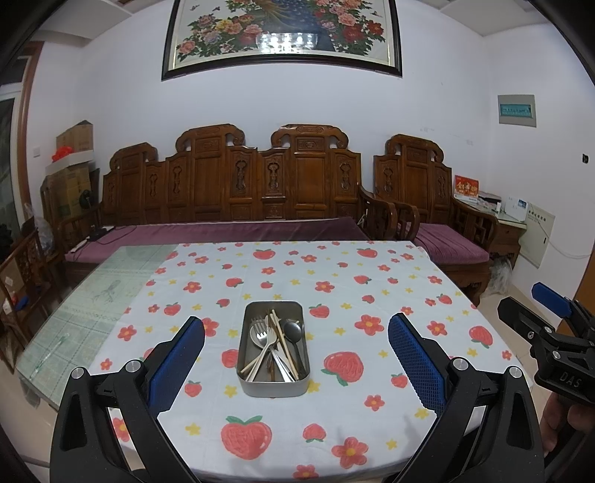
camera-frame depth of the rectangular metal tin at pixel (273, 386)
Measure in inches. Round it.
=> ~13 in
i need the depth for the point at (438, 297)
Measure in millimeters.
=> ~583 mm
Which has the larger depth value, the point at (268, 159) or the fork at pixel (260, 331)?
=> the point at (268, 159)
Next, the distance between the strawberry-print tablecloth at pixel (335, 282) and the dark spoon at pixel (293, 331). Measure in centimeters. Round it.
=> ~24 cm
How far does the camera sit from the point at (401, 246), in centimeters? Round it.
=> ~89 cm
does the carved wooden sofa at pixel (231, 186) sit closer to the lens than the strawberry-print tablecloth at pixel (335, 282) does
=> no
